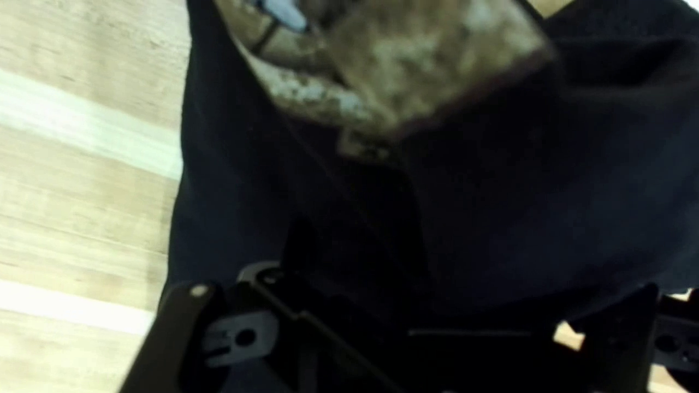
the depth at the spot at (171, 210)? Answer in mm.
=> 205 millimetres from the camera.
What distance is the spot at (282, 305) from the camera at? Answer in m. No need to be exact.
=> Around 0.10 metres.
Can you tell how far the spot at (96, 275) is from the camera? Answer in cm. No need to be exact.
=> Maybe 23 centimetres.
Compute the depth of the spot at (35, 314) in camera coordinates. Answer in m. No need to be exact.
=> That's 0.24 metres.
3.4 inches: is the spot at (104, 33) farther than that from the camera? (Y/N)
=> Y.
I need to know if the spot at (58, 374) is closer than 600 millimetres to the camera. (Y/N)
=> Y.
